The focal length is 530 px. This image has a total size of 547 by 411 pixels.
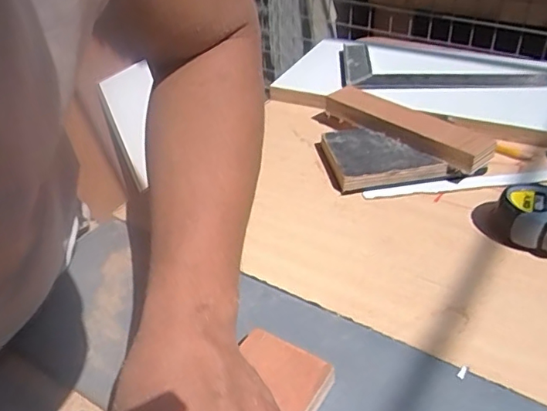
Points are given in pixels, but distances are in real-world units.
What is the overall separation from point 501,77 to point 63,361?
2.007 ft

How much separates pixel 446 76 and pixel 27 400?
609 mm

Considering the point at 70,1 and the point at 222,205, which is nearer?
the point at 70,1

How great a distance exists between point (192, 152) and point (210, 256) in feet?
0.245

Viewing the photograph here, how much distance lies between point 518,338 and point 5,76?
0.369 metres

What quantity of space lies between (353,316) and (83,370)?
20.7cm

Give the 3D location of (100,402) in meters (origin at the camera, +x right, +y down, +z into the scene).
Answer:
(-0.122, 0.138, 0.373)

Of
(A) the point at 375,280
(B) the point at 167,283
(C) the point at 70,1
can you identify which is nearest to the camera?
(C) the point at 70,1

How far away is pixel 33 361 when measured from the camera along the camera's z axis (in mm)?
399

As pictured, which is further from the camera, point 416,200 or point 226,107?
point 416,200

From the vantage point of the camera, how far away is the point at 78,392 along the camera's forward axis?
38.0cm

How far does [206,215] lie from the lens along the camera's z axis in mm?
339

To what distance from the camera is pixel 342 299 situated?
16.92 inches

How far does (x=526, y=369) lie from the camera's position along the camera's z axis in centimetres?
36.9

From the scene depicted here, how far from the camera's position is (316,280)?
1.469 ft

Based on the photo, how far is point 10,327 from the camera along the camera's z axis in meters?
0.354

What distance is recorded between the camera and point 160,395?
0.911 ft

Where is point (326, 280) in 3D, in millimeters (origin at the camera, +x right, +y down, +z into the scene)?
(44, 63, 445)

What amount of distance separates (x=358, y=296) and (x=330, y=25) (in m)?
1.640

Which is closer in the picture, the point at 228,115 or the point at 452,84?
the point at 228,115

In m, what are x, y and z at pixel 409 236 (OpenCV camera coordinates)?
(0.125, 0.029, 0.490)

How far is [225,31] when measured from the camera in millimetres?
372

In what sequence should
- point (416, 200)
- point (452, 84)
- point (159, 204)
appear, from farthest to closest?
point (452, 84) → point (416, 200) → point (159, 204)
